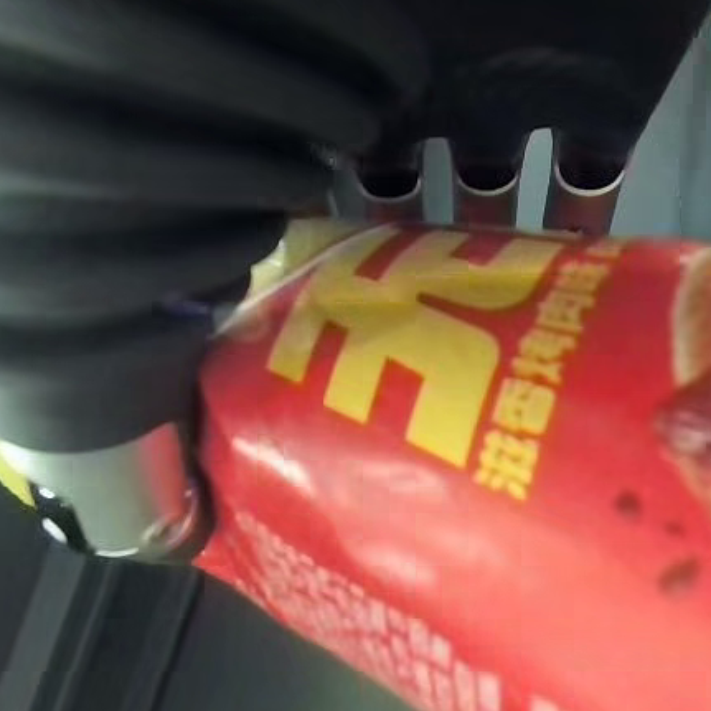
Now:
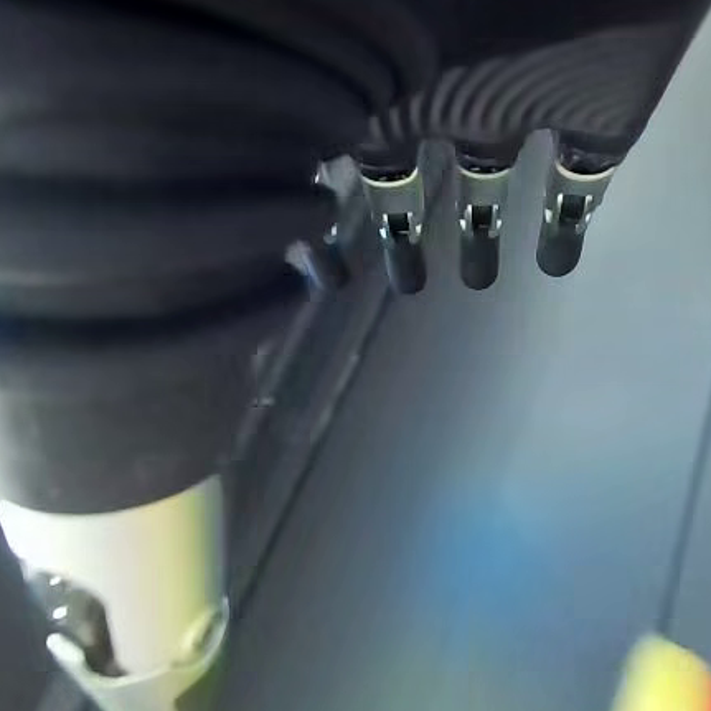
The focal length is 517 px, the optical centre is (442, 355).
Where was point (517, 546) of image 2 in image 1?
hidden
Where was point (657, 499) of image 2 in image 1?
hidden
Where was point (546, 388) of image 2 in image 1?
hidden
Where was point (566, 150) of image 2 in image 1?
on the gripper
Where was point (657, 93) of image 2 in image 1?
on the gripper
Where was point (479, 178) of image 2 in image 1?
on the gripper
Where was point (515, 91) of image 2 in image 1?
on the gripper
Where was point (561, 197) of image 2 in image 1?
on the gripper
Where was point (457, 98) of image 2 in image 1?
on the gripper
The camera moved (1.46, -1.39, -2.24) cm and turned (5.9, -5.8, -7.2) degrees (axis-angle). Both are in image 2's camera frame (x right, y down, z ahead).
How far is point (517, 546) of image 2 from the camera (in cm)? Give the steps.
In image 1: hidden, so can't triangulate
Estimated depth ≈ 34.2 cm
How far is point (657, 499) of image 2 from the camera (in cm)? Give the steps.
In image 1: hidden, so can't triangulate
Estimated depth ≈ 32.1 cm
